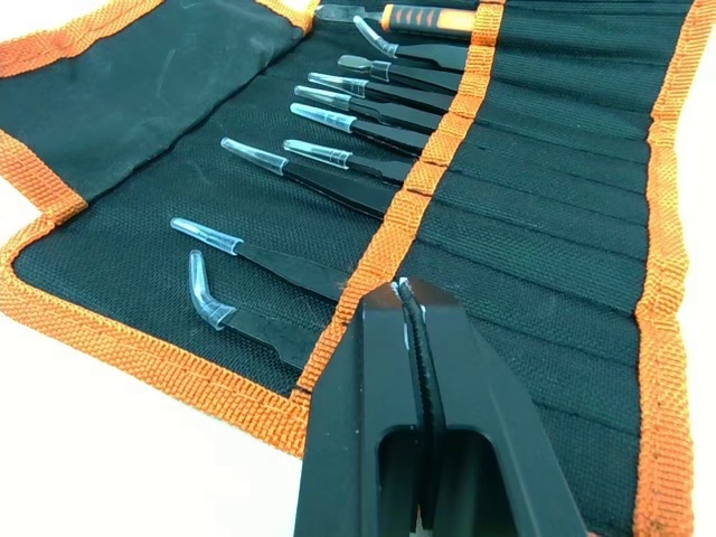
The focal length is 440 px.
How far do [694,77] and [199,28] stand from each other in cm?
18.7

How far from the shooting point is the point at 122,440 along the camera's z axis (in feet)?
0.303

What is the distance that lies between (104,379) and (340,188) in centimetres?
7.9

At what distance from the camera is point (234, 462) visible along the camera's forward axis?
89mm

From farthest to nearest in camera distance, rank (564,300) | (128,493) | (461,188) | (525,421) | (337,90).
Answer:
(337,90)
(461,188)
(564,300)
(128,493)
(525,421)

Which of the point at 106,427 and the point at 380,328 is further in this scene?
the point at 106,427

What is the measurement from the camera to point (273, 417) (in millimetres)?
93

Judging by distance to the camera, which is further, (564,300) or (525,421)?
(564,300)

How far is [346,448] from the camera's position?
0.185 ft

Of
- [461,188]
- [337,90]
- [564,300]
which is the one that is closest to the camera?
[564,300]

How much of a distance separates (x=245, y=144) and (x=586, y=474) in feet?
0.434

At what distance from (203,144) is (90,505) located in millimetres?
111

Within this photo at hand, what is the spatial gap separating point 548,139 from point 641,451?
0.333 ft

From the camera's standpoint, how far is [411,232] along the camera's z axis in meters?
0.123

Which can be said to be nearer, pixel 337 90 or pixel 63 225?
pixel 63 225

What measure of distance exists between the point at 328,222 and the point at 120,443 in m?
0.075

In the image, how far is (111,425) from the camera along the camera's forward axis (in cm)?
9.4

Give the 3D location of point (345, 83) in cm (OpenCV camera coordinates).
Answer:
(-0.5, -7.0, 16.9)

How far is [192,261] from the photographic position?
116 mm

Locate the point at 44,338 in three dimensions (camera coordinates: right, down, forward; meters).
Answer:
(-0.077, 0.018, 0.107)

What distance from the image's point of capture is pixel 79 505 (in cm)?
8.5

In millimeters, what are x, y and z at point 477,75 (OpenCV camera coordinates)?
(45, -72, 166)

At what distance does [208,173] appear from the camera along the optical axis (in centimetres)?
14.2
